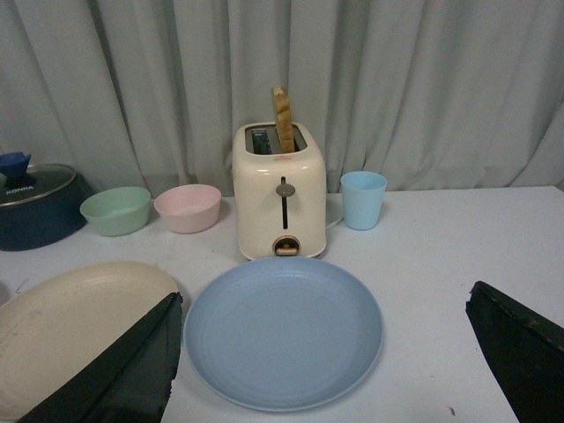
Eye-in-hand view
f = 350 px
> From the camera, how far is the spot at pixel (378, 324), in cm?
39.8 centimeters
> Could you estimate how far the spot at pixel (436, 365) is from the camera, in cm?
37.3 centimeters
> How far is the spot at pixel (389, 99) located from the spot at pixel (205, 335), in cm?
48.0 centimeters
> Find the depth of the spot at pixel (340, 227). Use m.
0.621 meters
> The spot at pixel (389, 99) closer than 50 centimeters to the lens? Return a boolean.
False
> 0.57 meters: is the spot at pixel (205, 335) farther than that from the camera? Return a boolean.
False
